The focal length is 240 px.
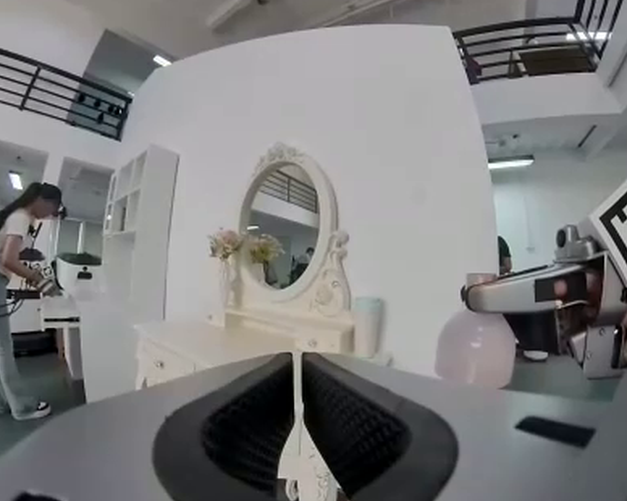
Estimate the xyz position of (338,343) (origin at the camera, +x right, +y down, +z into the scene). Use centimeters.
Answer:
(8.1, 29.5, 75.5)

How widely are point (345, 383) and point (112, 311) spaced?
71.70 inches

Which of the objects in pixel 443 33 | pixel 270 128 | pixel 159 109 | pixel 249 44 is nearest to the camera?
pixel 443 33

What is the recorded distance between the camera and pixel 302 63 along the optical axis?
1116 mm

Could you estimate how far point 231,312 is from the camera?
1.036 metres

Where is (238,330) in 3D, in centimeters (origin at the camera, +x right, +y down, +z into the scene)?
(-32.8, 35.7, 102.9)

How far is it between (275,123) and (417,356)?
4.015 feet

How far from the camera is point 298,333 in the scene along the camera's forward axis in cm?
82.7

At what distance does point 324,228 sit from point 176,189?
134.2cm

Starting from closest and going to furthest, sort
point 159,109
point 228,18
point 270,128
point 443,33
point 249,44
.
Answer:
1. point 443,33
2. point 270,128
3. point 249,44
4. point 159,109
5. point 228,18

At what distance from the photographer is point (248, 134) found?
1.273 meters

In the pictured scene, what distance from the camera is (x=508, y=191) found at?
2.780m

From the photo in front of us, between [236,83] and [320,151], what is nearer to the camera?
[320,151]

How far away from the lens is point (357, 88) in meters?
0.939

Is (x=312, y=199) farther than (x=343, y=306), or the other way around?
(x=312, y=199)

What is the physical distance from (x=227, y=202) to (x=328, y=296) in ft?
2.654

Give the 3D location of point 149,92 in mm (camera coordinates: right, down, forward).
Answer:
(-2175, -2099, 2488)

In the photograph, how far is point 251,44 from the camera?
4.597ft

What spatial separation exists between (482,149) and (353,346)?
79.0cm

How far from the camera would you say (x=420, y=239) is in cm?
78.6

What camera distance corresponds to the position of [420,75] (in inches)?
31.60

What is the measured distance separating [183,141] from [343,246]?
1.635 m

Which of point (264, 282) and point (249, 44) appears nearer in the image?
point (264, 282)
